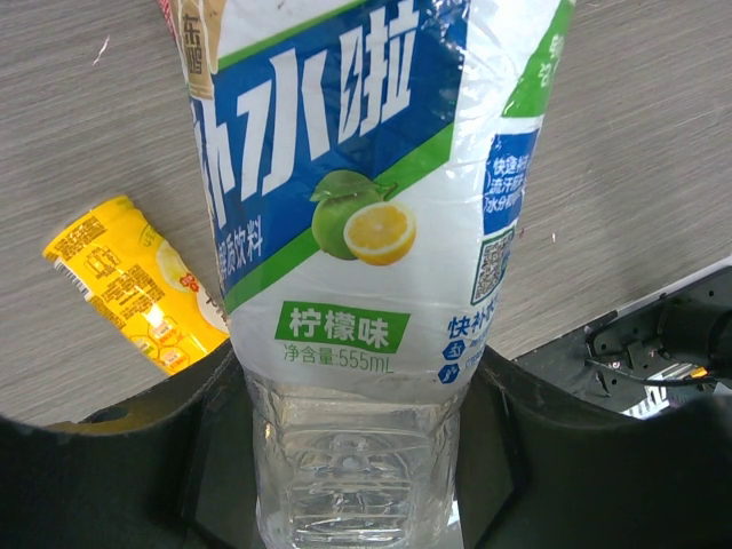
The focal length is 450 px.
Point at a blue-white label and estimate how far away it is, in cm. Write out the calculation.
Position in the image: (351, 92)
Opposite edges: (271, 47), (368, 177)
Apparent size = √((368 − 271)² + (177 − 47)²) = 162 px
Real size ≈ 2.3 cm
Depth = focal length × real size ÷ apparent size = 450 × 2.3 ÷ 162 = 6.4 cm
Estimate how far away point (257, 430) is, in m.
0.10
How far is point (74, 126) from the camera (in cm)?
34.1
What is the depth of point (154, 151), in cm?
35.5
